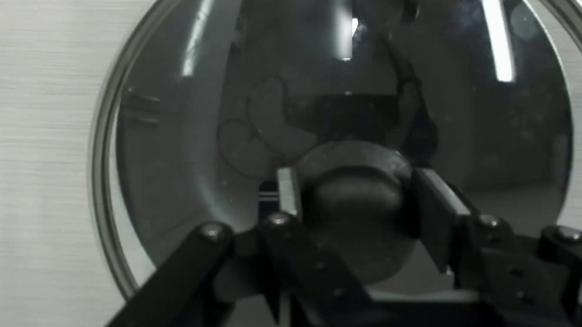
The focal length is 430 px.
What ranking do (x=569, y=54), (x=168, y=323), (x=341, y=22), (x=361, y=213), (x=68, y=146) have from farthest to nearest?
(x=68, y=146) → (x=569, y=54) → (x=341, y=22) → (x=361, y=213) → (x=168, y=323)

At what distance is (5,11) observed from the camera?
338mm

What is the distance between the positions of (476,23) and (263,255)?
0.149 m

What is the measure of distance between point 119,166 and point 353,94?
12.4 cm

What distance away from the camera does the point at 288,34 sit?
0.202 m

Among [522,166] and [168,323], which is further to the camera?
[522,166]

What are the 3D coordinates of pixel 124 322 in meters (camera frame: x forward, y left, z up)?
(0.087, 0.033, -0.032)

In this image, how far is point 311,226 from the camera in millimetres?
159

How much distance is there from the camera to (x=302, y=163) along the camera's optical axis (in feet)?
0.564

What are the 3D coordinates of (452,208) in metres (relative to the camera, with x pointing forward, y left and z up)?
(0.139, -0.051, -0.014)

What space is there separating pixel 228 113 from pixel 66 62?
20.9 centimetres

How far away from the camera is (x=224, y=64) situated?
0.678 feet

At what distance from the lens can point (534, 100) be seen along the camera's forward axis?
20.3 centimetres

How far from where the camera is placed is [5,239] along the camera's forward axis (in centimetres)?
37.2

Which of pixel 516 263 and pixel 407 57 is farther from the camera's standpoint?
pixel 407 57

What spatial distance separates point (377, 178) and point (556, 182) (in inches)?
4.19

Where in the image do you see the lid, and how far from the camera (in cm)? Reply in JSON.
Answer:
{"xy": [344, 113], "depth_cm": 20.7}

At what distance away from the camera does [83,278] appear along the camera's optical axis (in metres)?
0.373
